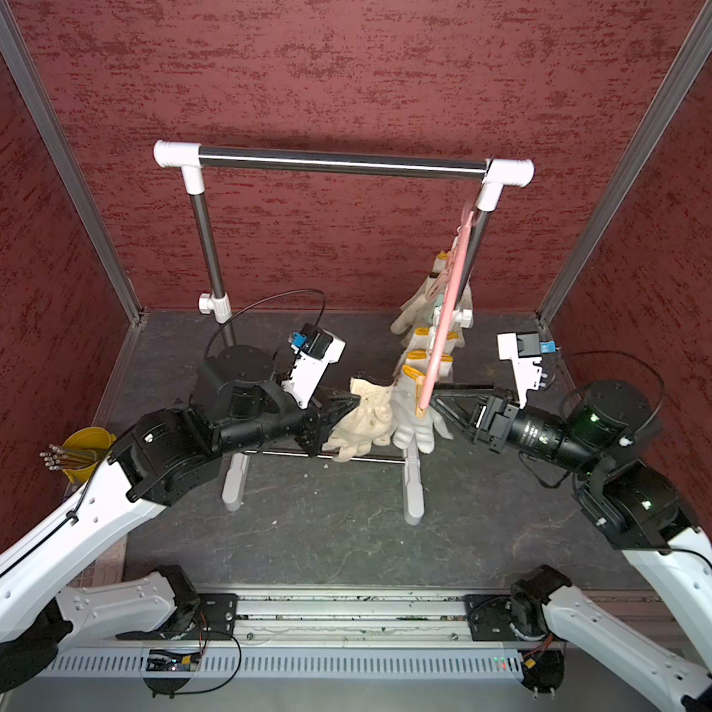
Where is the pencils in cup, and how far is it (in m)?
(56, 458), 0.754 m
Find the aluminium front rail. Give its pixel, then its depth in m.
(329, 618), 0.766 m
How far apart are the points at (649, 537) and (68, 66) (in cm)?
111.7
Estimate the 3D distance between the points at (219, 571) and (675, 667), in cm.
67.6
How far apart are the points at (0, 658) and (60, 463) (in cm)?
42.0
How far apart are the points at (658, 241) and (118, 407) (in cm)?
123.3
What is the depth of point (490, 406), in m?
0.494
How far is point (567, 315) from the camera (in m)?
1.173
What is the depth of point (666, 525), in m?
0.431
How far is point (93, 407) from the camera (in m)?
1.059
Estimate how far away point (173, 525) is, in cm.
85.8
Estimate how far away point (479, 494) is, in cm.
90.7
